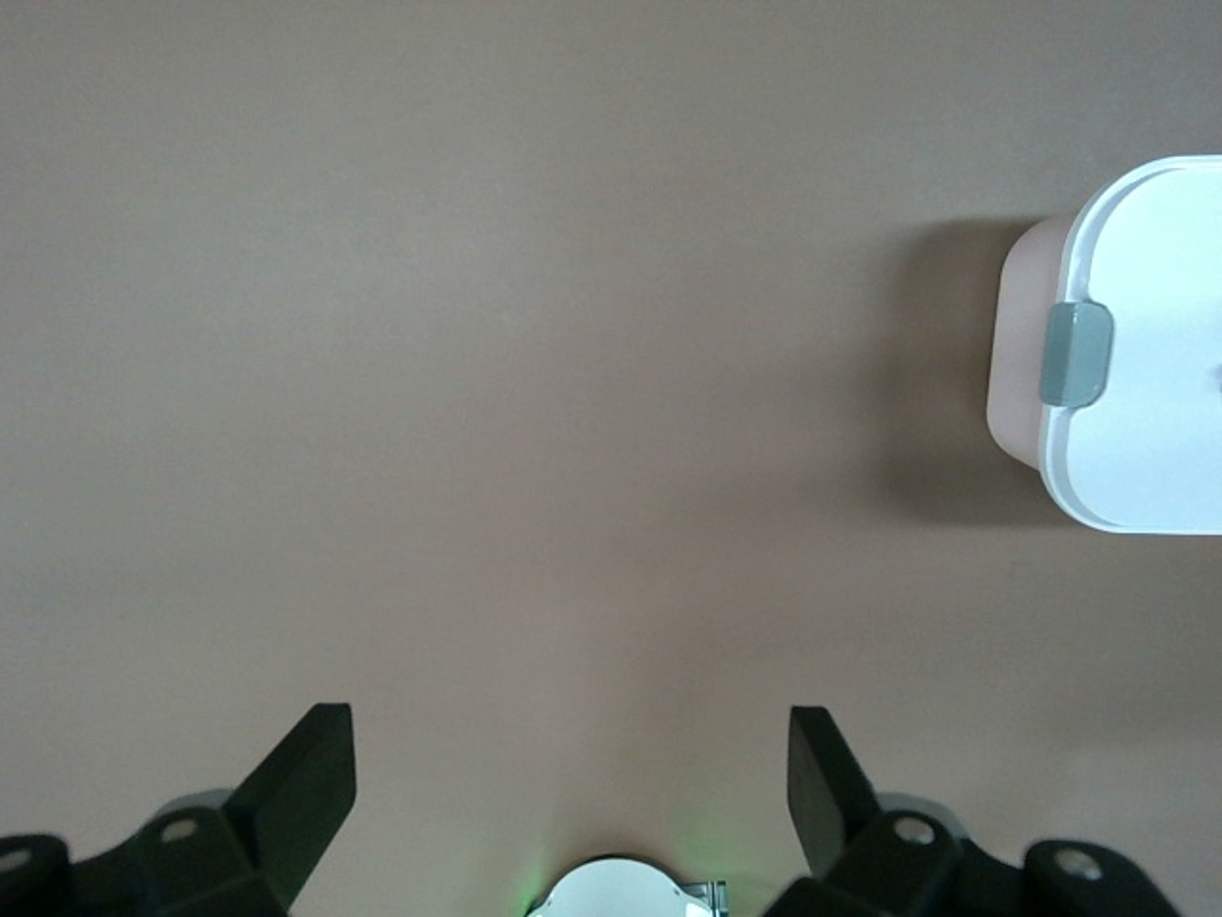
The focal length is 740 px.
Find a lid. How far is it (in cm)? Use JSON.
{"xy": [1131, 386], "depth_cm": 47.0}
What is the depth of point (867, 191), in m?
0.588
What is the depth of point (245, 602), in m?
0.665
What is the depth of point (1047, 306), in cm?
48.9
